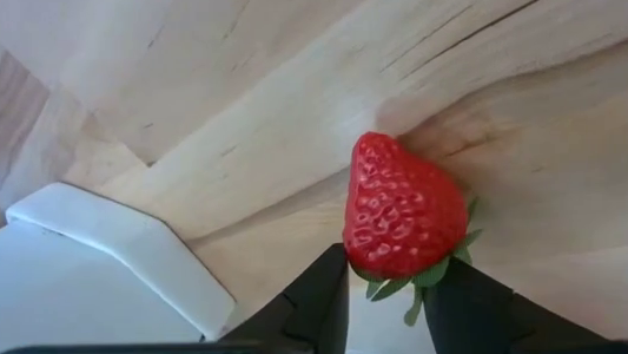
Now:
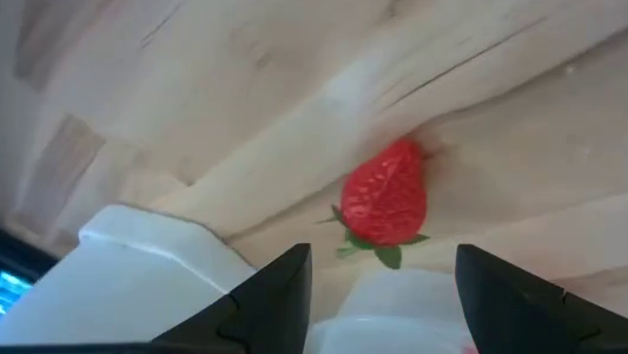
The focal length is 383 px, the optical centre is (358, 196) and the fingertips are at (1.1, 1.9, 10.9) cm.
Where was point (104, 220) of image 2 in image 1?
[40, 200]
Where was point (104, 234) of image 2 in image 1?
[36, 217]
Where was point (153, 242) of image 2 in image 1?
[97, 235]
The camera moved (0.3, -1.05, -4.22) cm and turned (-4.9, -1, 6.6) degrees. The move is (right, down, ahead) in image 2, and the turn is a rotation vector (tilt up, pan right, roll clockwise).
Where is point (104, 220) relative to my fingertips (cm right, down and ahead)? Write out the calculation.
Same point in image 1: (40, 200)
Lens distortion: small
Corrected for the turn = (40, 200) rotated by (4.9, 1, -6.6) degrees = (52, 203)
Parallax in x = 52 - 104 = -52 px
Pixels from centre = 52 - 358 = -306 px
Depth = (focal length · move right - pixels from centre · move ahead) / parallax = (383 · 0.3 - (-306) · (-4.22)) / (-52) = (114.9 - 1291.32) / (-52) = -1176.42 / (-52) = 22.6 cm
Right of the camera = (x - centre x) · depth / focal length = (104 - 358) · 22.6 / 383 = -15.0 cm
Down from the camera = (y - centre y) · depth / focal length = (220 - 196) · 22.6 / 383 = 1.4 cm
From the fingertips = (right, down, depth) - fingertips = (-15.0, 1.4, 22.6) - (1.1, 1.9, 10.9) = (-16.1, -0.5, 11.7) cm
Between the fingers? no
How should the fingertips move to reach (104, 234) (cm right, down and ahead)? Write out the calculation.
Same point in image 1: (36, 217)
Lens distortion: small
Corrected for the turn = (36, 217) rotated by (4.9, 1, -6.6) degrees = (51, 220)
Parallax in x = 51 - 104 = -53 px
Pixels from centre = 51 - 358 = -307 px
Depth = (focal length · move right - pixels from centre · move ahead) / parallax = (383 · 0.3 - (-307) · (-4.22)) / (-53) = (114.9 - 1295.54) / (-53) = -1180.64 / (-53) = 22.3 cm
Right of the camera = (x - centre x) · depth / focal length = (104 - 358) · 22.3 / 383 = -14.8 cm
Down from the camera = (y - centre y) · depth / focal length = (234 - 196) · 22.3 / 383 = 2.2 cm
From the fingertips = (right, down, depth) - fingertips = (-14.8, 2.2, 22.3) - (1.1, 1.9, 10.9) = (-15.9, 0.3, 11.4) cm
Between the fingers? no
